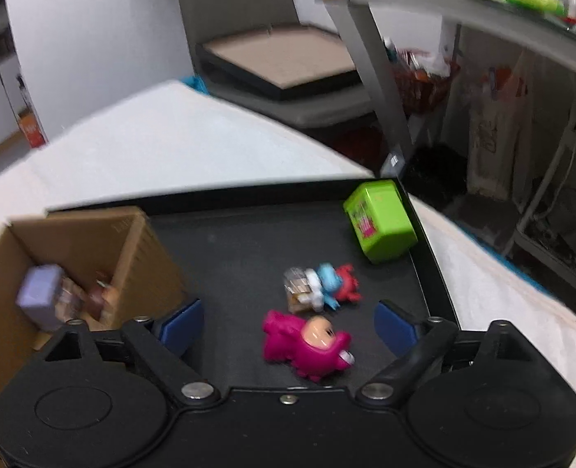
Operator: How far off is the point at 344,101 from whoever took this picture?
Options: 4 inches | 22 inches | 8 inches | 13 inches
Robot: 22 inches
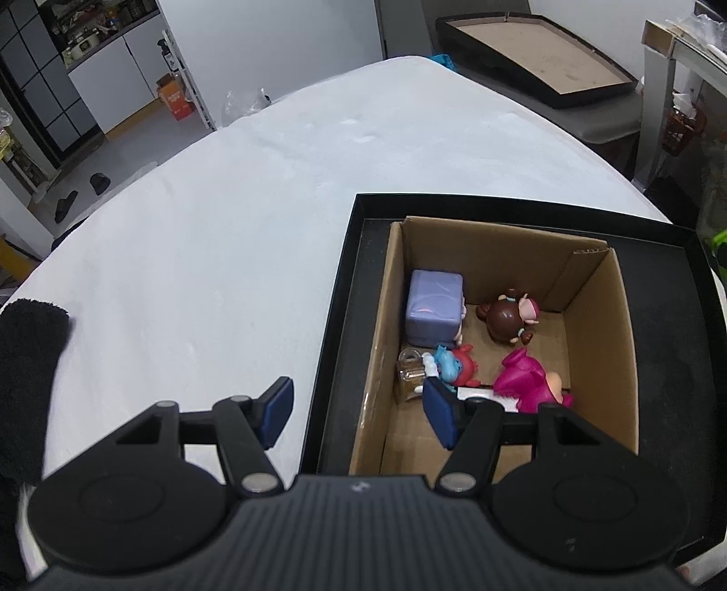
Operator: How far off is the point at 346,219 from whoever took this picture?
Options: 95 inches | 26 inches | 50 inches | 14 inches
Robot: 14 inches
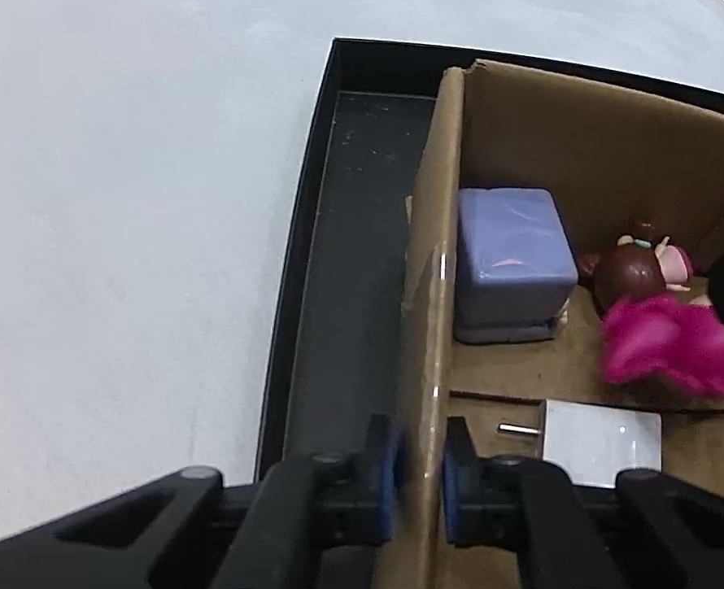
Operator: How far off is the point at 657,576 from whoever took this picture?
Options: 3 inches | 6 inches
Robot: 3 inches
